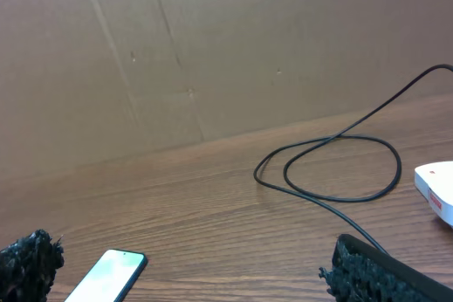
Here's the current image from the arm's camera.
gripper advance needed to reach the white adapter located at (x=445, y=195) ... 0.143 metres
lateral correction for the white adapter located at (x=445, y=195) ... right
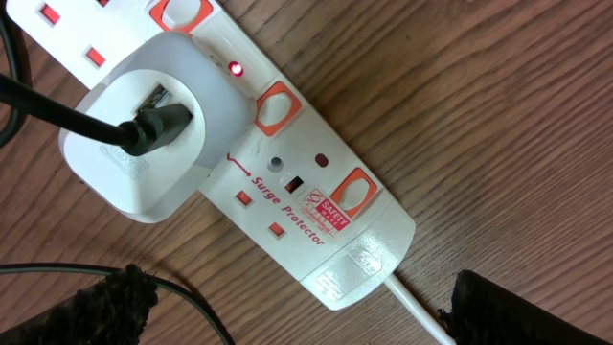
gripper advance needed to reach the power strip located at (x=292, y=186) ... 0.057 metres
